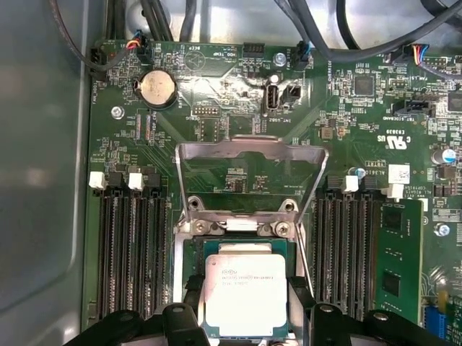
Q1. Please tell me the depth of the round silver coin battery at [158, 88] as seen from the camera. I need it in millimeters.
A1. 163 mm, roughly.

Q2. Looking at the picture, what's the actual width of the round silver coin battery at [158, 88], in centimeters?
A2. Looks like 2.1 cm.

